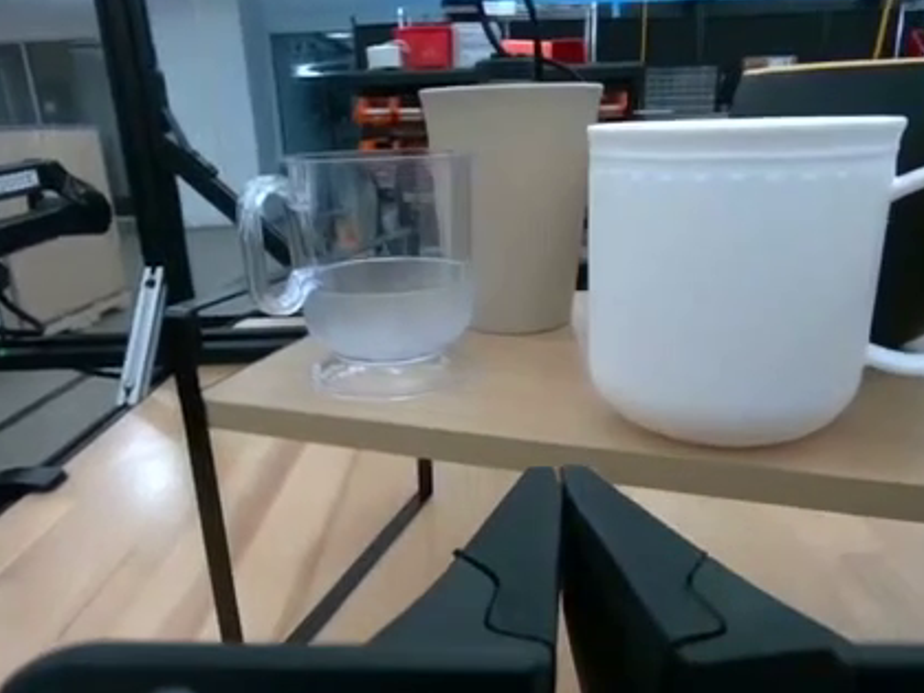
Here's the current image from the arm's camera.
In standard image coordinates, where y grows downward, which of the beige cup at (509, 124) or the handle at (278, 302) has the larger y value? The handle.
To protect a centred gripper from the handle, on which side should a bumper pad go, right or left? Left.
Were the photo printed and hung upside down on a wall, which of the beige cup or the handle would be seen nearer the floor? The beige cup.
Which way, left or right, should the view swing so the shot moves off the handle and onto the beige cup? Right.
